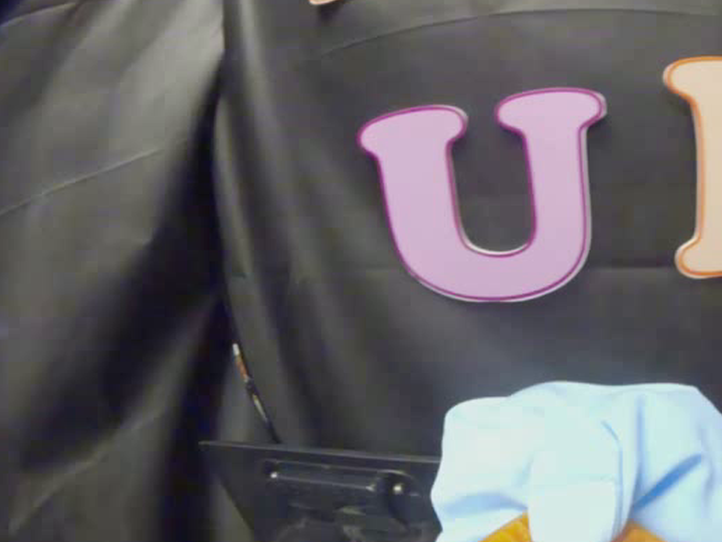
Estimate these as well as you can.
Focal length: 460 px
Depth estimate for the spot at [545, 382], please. Approximately 553 mm.
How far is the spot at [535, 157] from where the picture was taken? Approximately 470 mm.
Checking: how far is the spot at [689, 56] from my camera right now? Approximately 355 mm.
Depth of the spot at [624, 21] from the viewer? Approximately 383 mm.
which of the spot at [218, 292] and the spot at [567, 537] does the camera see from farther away The spot at [218, 292].
